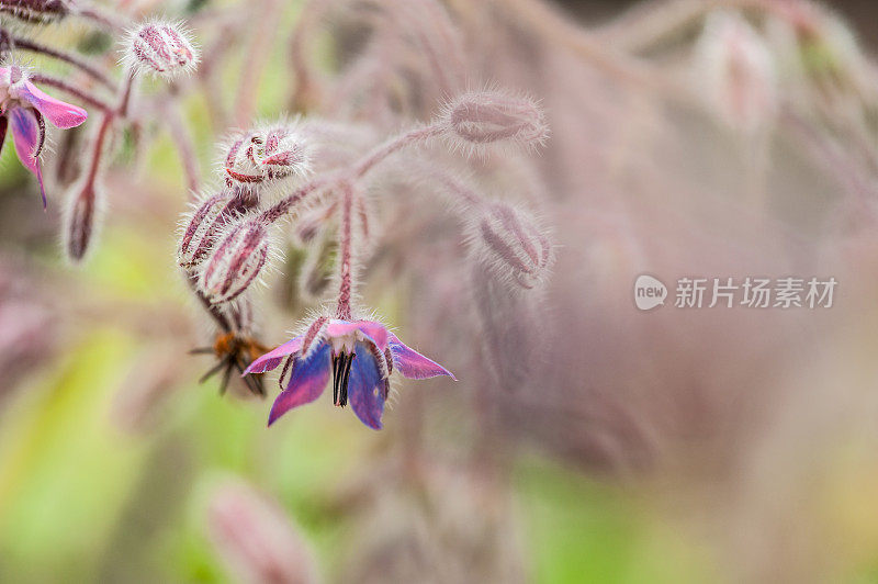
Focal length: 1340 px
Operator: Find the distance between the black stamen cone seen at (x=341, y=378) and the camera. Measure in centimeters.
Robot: Approximately 14.1 cm
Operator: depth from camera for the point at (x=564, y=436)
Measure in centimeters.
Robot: Approximately 19.6 cm
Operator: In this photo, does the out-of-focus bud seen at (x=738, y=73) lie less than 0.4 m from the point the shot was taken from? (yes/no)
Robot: Yes
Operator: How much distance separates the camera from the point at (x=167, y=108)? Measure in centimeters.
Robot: Approximately 15.9 cm
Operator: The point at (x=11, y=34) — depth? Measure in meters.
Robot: Approximately 0.140 m
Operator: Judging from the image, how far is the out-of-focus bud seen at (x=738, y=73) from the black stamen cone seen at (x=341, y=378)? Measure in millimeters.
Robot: Approximately 83 mm
